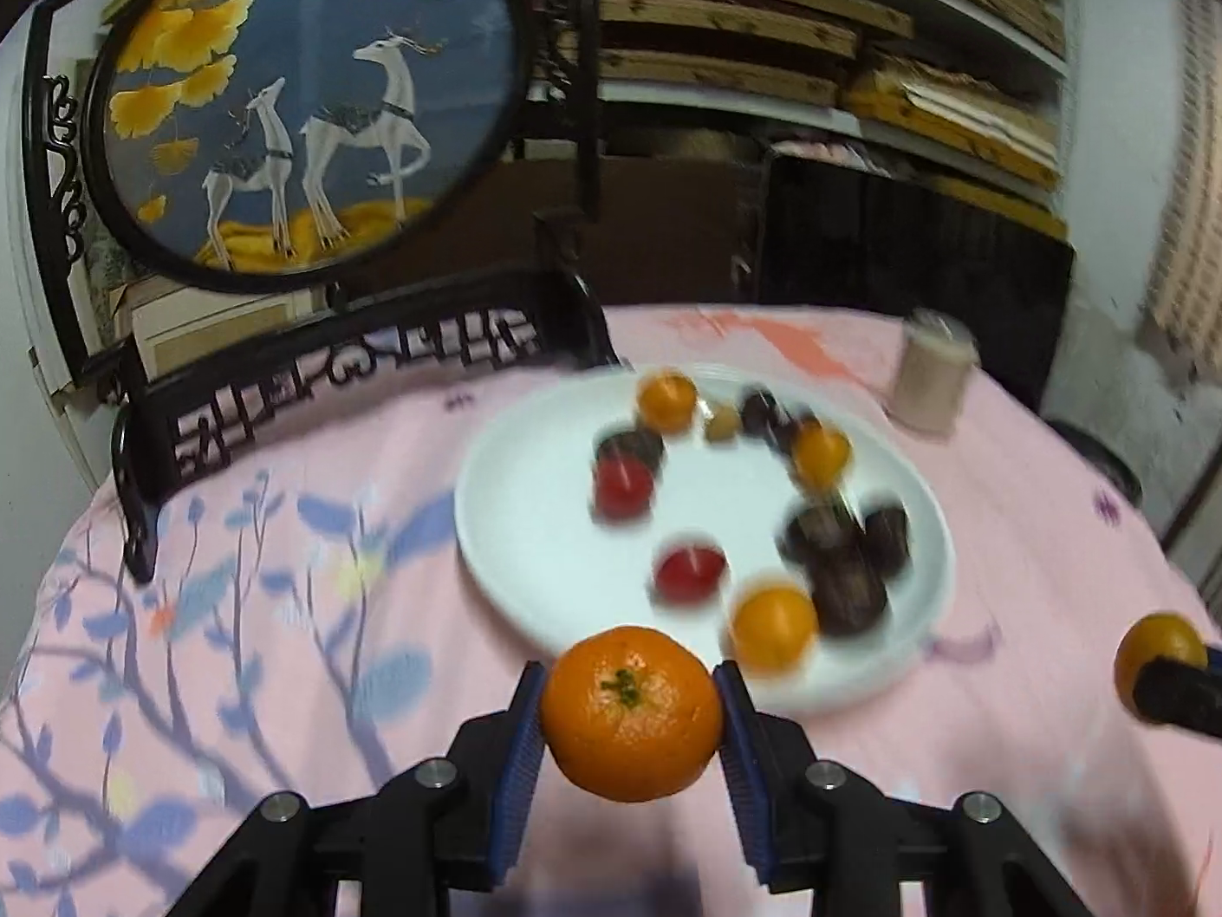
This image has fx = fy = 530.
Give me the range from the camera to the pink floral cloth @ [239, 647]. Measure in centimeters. It's about 20.6cm away.
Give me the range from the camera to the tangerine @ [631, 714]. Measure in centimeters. It's about 9.8cm away.
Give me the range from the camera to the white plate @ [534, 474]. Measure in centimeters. It's about 29.1cm away.
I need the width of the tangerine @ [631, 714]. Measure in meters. Somewhere near 0.036m.
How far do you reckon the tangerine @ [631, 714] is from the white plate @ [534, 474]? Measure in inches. Approximately 8.3in.
